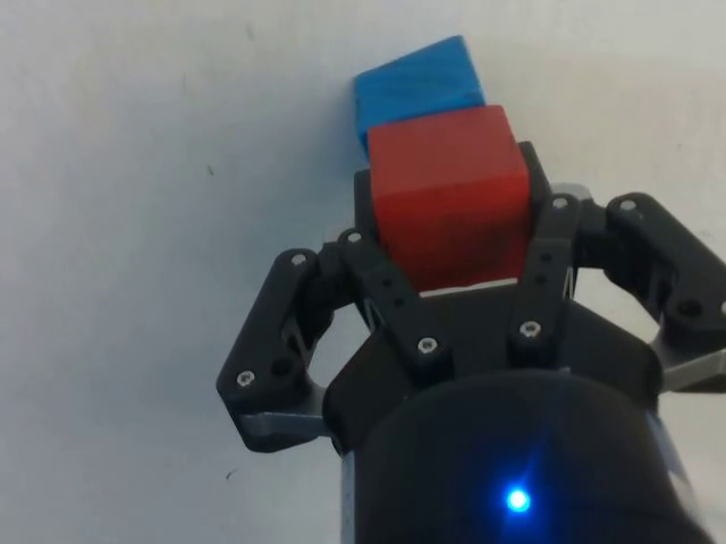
> I want to know how far point 172,428 is from the camera. Use a full sentence.
Measured from the camera, point 172,428 is 0.450 m away.
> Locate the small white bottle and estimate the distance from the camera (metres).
No small white bottle in view, so I can't say.
